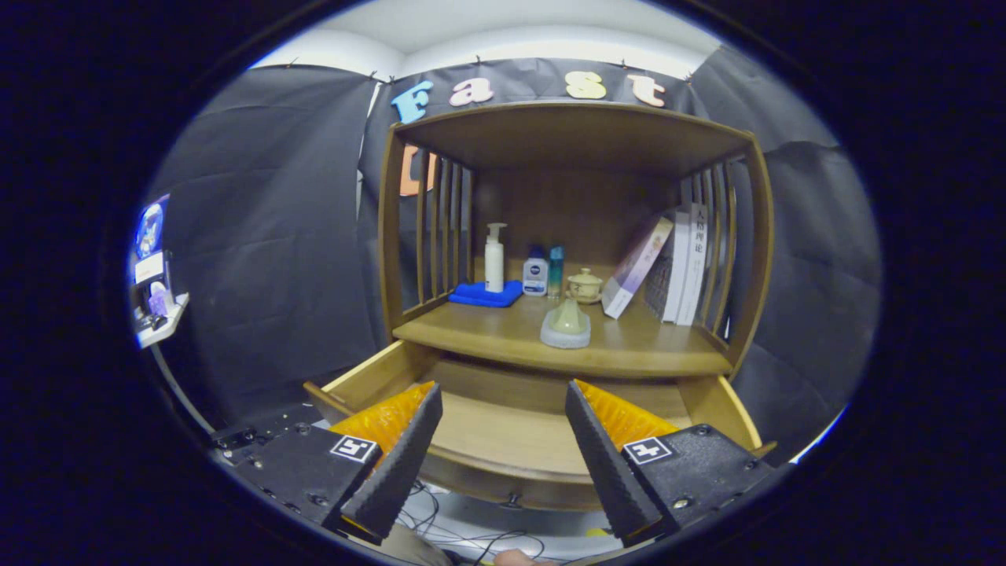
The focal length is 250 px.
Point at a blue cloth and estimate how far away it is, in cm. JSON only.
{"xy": [469, 293], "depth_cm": 55.0}
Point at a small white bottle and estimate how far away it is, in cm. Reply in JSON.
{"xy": [536, 266], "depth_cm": 60.0}
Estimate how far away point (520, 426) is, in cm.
31.6
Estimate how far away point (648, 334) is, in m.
0.379
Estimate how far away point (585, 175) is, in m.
0.547
